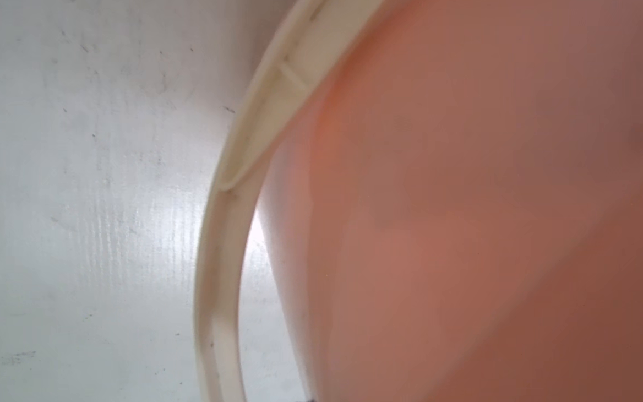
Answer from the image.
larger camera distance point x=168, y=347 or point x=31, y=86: point x=168, y=347
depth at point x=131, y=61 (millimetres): 187
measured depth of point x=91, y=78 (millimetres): 185
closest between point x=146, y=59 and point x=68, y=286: point x=146, y=59
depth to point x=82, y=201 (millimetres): 204
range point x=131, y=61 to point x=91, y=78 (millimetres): 20
